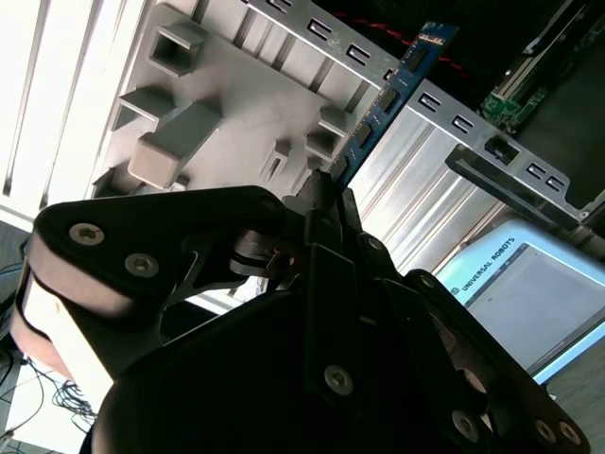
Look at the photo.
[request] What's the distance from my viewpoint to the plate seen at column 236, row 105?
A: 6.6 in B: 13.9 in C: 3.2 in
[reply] B: 13.9 in
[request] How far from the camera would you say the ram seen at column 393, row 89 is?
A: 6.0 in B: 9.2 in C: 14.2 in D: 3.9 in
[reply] A: 6.0 in
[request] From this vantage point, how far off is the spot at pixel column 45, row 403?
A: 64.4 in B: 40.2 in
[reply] A: 64.4 in
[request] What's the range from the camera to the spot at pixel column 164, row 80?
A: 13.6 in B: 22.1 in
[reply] A: 13.6 in
